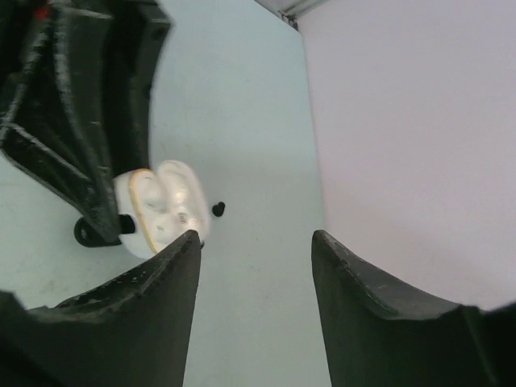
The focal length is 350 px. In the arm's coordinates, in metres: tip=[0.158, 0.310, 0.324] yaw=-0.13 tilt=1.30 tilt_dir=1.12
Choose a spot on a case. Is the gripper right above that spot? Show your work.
Case: at (161, 205)
Spot straight below the gripper: (22, 267)
Offset right in the image ~ -0.003 m
Offset up in the image ~ 0.023 m
Image right, in the arm's axes = (cos(yaw), sin(yaw)) = (cos(-0.13), sin(-0.13)) = (0.992, -0.130)
Image up, in the arm's axes = (-sin(yaw), cos(yaw)) = (0.130, 0.992)
Move = offset right * image right + offset up * image up = -0.003 * (0.992, -0.130) + 0.023 * (0.130, 0.992) = (0.000, 0.023) m
Goal = tip + move = (0.158, 0.310) + (0.000, 0.023) = (0.158, 0.333) m
Length of the move = sqrt(0.000**2 + 0.023**2) = 0.023 m
Lined up (within 0.02 m)? 0.023 >= 0.02, so no
